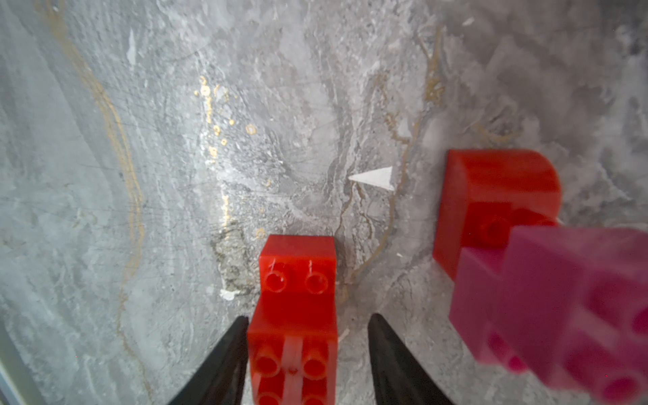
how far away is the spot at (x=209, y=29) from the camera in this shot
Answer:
8.7 centimetres.
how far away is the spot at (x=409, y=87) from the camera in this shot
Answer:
8.9 centimetres.
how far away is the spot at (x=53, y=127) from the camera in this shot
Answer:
10.1 centimetres.
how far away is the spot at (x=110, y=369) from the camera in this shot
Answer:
14.1 centimetres.
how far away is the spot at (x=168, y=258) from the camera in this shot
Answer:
11.7 centimetres.
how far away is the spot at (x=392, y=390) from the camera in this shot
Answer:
7.6 centimetres.
